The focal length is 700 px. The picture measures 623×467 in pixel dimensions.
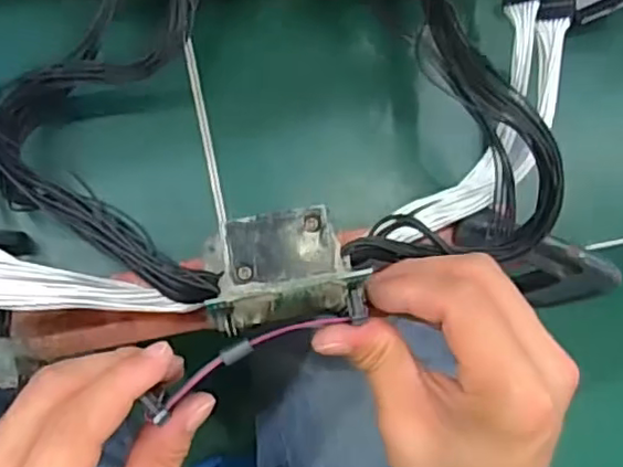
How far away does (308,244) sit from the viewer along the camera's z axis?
0.259m

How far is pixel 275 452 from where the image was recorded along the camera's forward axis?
0.555 meters

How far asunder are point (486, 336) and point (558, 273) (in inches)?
4.46

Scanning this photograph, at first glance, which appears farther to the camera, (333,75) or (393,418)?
(333,75)

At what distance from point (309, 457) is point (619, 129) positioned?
299mm

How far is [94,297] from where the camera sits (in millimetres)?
296

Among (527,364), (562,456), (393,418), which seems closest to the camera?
(527,364)

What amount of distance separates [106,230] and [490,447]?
17.4cm

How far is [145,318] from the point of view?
0.322 metres

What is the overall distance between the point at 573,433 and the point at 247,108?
1042 millimetres

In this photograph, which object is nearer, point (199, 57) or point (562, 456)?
point (199, 57)

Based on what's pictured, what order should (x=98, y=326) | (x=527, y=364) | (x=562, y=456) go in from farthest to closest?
(x=562, y=456)
(x=98, y=326)
(x=527, y=364)

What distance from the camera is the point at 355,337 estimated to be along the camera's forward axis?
27.8 cm

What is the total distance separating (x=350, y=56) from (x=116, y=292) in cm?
16.6

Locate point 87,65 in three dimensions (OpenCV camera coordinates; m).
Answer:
(-0.097, -0.072, 0.315)

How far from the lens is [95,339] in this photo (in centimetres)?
32.1

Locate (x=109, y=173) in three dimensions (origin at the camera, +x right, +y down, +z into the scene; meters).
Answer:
(-0.097, -0.028, 0.346)

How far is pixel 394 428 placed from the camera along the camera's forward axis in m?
0.276

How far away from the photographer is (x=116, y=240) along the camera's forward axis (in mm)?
288

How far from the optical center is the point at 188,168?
13.63 inches

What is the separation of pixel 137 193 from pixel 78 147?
3.5 centimetres

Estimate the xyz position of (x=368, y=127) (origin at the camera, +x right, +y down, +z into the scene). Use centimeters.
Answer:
(2.9, -5.3, 35.6)

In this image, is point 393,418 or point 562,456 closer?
point 393,418
